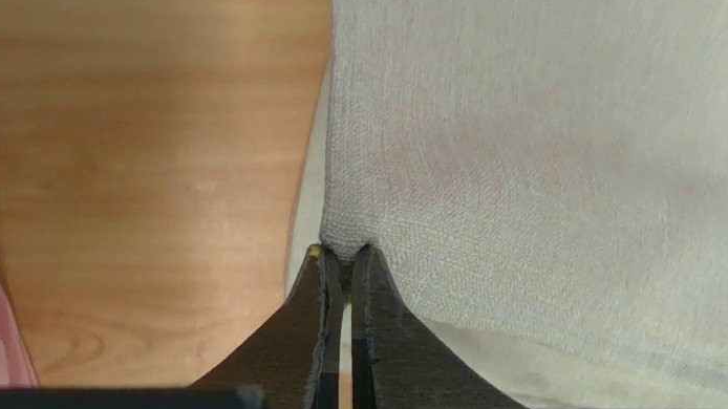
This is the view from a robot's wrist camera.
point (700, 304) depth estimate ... 24.7 centimetres
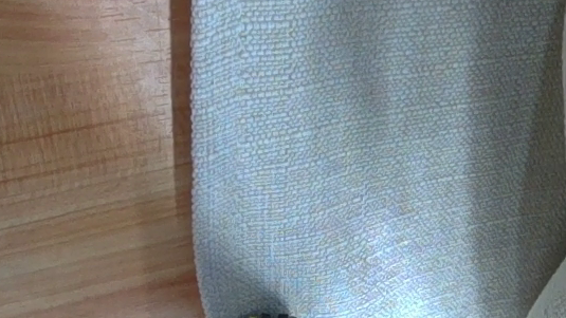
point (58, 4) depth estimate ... 10.6 centimetres
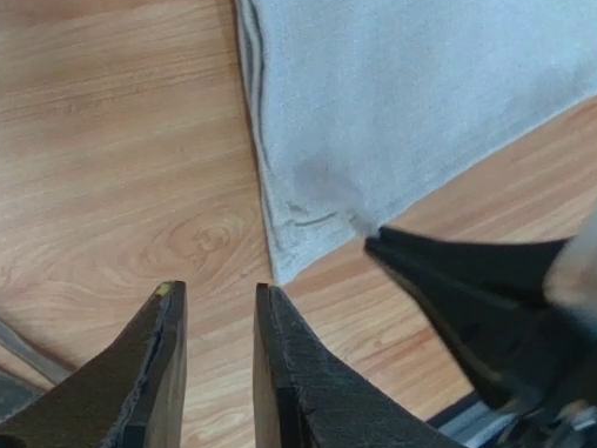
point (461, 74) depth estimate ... 37.9 centimetres
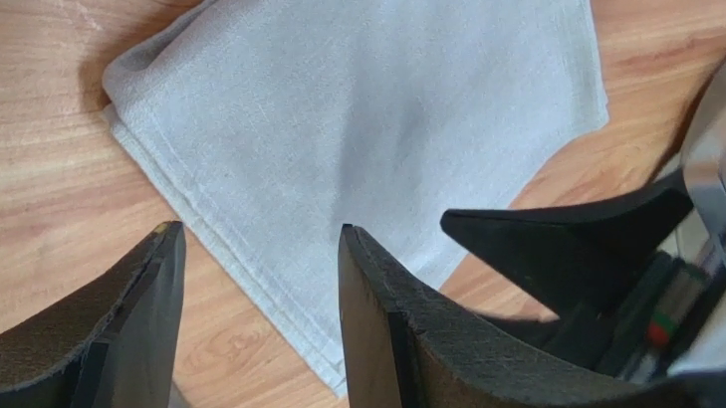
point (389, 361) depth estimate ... 9.0 centimetres
